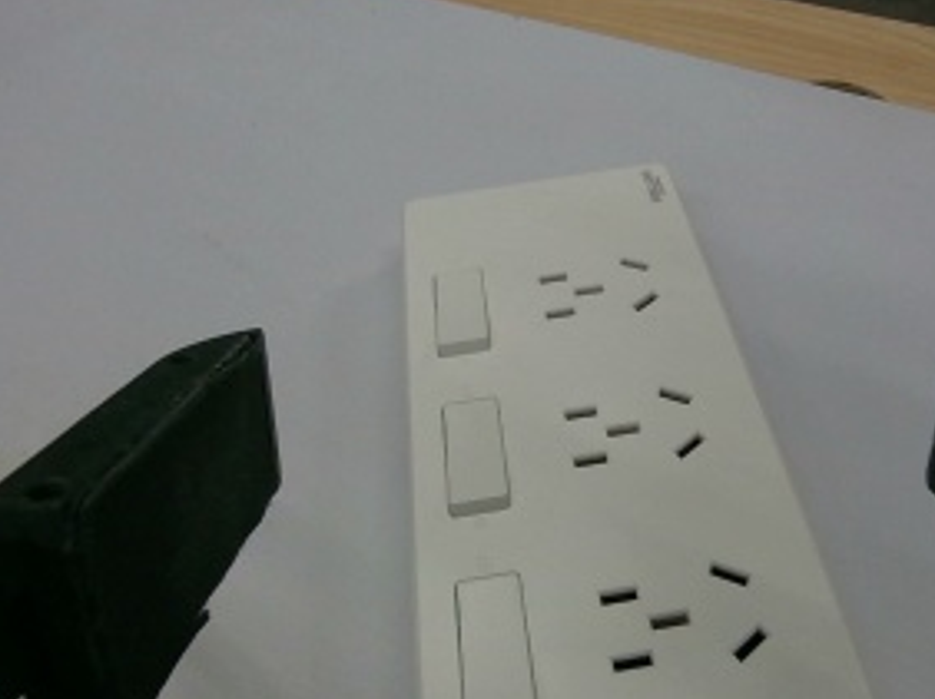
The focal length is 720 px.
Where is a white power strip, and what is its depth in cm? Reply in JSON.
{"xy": [624, 588], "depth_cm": 14.7}
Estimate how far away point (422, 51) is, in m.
0.323
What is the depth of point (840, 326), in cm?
21.4
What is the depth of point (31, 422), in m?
0.213
